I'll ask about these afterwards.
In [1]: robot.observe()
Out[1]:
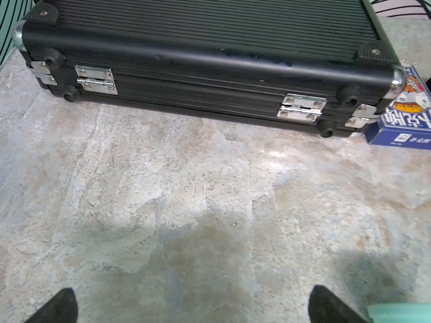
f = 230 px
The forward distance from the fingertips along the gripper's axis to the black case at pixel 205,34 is 14.2cm.
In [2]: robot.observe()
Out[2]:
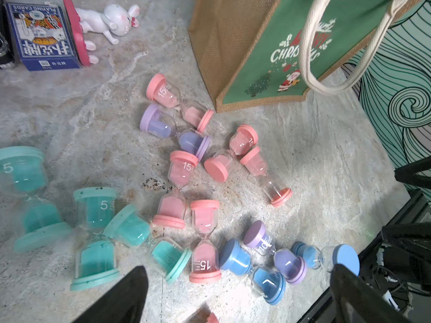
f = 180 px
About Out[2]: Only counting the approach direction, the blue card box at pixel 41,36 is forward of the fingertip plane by 23.9cm.
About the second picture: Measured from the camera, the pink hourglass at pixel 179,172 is 26.1cm away.
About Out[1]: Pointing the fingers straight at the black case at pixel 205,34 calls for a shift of 1.1cm right and 9.0cm up.
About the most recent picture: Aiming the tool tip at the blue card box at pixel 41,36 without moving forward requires 27.1cm left and 12.5cm up.
